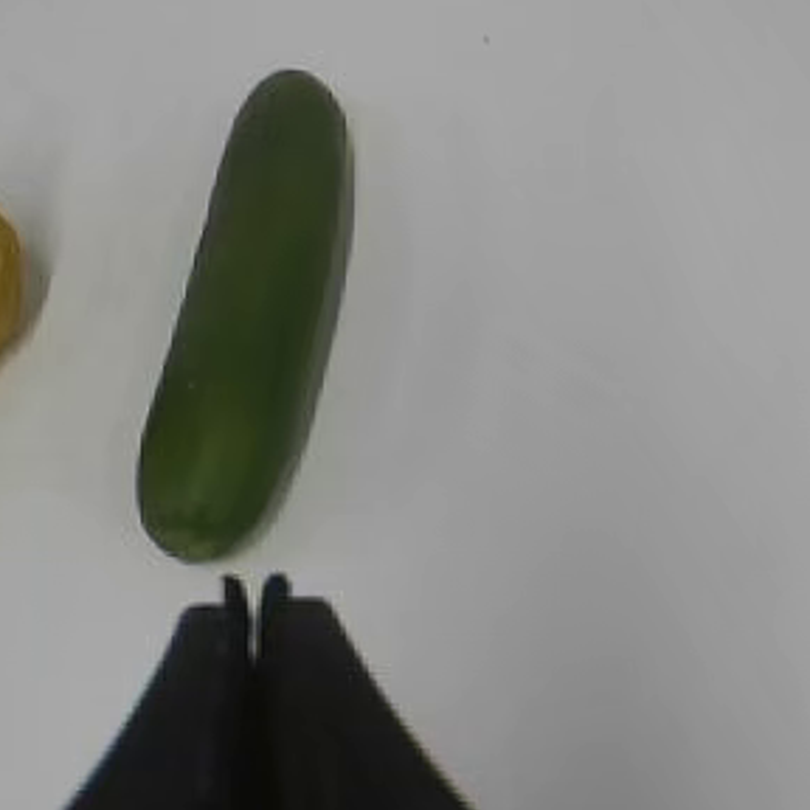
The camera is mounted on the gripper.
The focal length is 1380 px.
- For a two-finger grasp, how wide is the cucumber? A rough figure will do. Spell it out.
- forty-four millimetres
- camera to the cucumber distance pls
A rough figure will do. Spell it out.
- three hundred seventy-five millimetres
